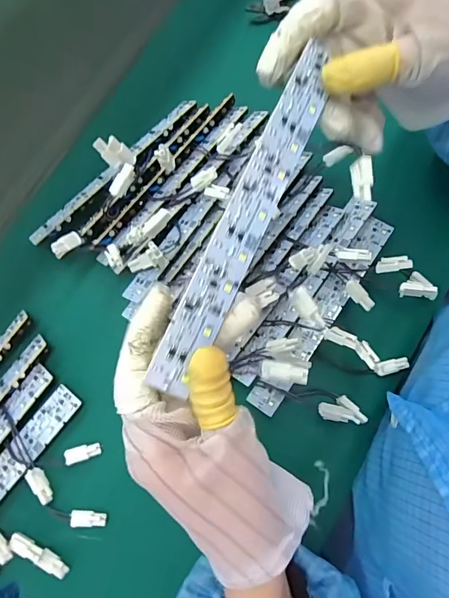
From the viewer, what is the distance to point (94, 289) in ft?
1.199

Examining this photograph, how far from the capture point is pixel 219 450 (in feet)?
0.605

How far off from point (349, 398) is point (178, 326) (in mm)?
205

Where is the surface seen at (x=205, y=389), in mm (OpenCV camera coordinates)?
(-8, 40, 186)

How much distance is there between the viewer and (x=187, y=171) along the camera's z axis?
376 mm

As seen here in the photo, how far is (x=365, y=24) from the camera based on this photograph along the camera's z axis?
224 millimetres

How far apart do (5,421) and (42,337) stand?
0.234ft

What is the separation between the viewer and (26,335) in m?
0.354

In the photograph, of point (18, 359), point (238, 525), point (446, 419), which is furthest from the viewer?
point (18, 359)

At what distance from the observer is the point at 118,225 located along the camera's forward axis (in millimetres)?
371

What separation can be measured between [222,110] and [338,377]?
26.2cm

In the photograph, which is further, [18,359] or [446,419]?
[18,359]

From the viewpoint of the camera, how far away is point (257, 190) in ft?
0.682

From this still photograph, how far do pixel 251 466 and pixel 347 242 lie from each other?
231mm

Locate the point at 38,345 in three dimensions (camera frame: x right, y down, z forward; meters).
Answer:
(-0.153, 0.038, 0.345)

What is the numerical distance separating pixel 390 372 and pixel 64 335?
0.275 m

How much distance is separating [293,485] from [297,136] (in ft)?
0.605

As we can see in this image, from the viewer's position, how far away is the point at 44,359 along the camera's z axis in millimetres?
352

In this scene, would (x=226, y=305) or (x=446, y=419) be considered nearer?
(x=226, y=305)

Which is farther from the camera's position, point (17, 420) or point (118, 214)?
point (118, 214)

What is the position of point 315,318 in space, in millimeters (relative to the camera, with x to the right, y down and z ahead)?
(53, 11, 246)

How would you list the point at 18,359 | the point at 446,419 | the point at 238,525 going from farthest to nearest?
the point at 18,359, the point at 446,419, the point at 238,525

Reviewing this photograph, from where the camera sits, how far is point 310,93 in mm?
220
